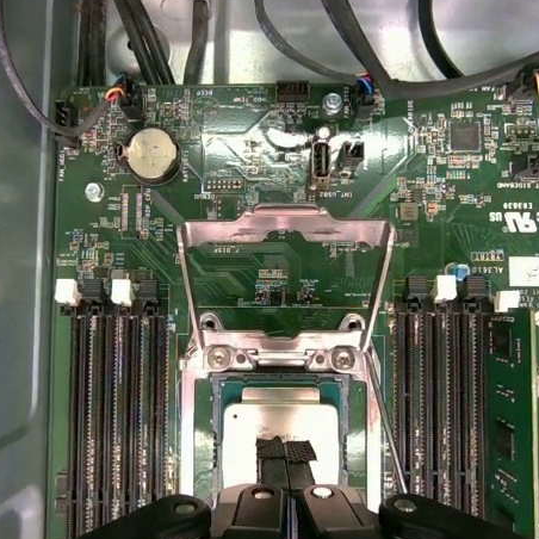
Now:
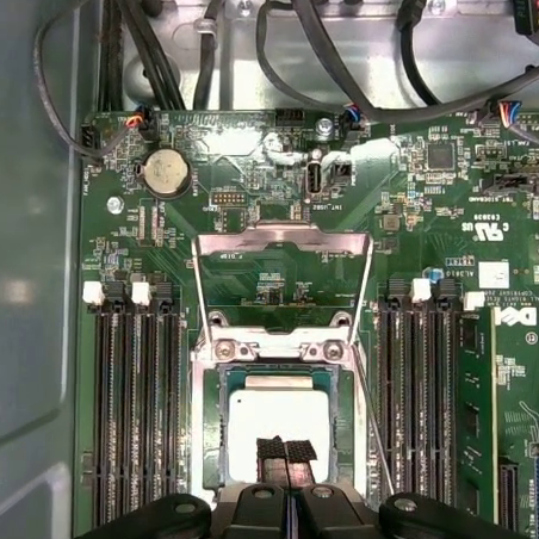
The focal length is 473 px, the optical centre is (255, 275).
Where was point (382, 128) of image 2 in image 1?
[398, 104]
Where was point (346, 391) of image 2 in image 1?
[358, 405]
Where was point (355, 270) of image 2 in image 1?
[369, 265]
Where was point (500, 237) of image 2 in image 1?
[533, 229]
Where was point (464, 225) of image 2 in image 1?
[492, 215]
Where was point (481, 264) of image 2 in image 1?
[511, 259]
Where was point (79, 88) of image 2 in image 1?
[53, 60]
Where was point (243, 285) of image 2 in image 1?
[240, 283]
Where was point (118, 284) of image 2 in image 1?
[96, 282]
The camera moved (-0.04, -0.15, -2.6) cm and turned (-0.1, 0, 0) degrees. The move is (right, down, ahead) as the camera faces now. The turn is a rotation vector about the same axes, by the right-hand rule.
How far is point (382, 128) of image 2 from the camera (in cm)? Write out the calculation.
Match in image 1: (398, 104)
Lens distortion: small
Corrected for the turn = (398, 104) rotated by (0.1, 0, 0) degrees = (398, 103)
Disparity in y = 103 - 128 = -25 px
Pixels from centre = 103 - 275 = -172 px
Depth = (focal length * move down - pixels from centre * move ahead) / disparity = (473 * (-0.15) - (-172) * (-2.6)) / (-25) = (-70.95 - 447.2) / (-25) = -518.15 / (-25) = 20.7 cm
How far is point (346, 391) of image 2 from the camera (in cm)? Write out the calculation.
Match in image 1: (358, 405)
Lens distortion: small
Corrected for the turn = (358, 405) rotated by (0.1, 0, 0) degrees = (358, 404)
Disparity in y = 404 - 391 = 13 px
Pixels from centre = 404 - 275 = 129 px
Depth = (focal length * move down - pixels from centre * move ahead) / disparity = (473 * (-0.15) - 129 * (-2.6)) / 13 = (-70.95 - (-335.4)) / 13 = 264.45 / 13 = 20.3 cm
